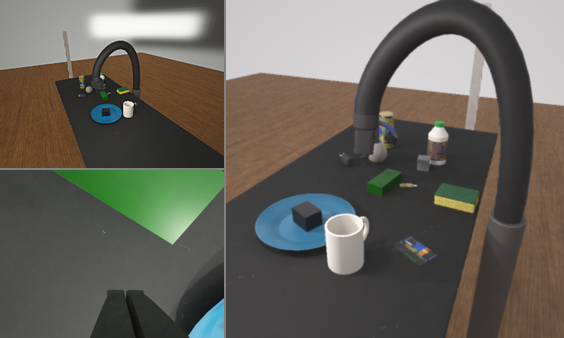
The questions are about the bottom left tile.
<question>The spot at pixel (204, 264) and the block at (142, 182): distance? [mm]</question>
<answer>Around 121 millimetres</answer>
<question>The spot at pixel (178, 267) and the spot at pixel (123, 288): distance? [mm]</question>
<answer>Around 58 millimetres</answer>
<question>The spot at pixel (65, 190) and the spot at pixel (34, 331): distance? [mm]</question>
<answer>Around 156 millimetres</answer>
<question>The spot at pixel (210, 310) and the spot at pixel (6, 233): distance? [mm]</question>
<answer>Around 201 millimetres</answer>
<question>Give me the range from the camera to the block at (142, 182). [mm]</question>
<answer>Around 102 millimetres</answer>
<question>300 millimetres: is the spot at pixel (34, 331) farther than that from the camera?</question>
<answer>No</answer>
